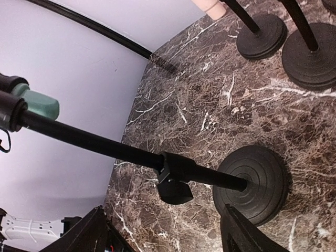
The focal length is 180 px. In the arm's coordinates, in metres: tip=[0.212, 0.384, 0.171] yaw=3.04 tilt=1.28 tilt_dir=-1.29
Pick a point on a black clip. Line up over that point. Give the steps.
Black clip: at (175, 169)
Spot straight below the gripper: (265, 219)
Gap right in the picture ≈ -0.007 m
Gap up in the picture ≈ 0.038 m
Picture right, in the arm's axes = (cos(yaw), sin(yaw)) = (cos(3.04), sin(3.04)) = (-0.995, 0.101)
Picture up, in the arm's axes = (-sin(yaw), cos(yaw)) = (-0.101, -0.995)
Move = gap right * picture right + gap up * picture up = -0.007 * (-0.995, 0.101) + 0.038 * (-0.101, -0.995) = (0.003, -0.039) m
New position = tip + move = (0.212, 0.384) + (0.003, -0.039) = (0.215, 0.345) m
Length of the move = sqrt(0.003^2 + (-0.039)^2) = 0.039 m
Lined up to begin with (within 0.02 m)? 0.039 >= 0.02, so no
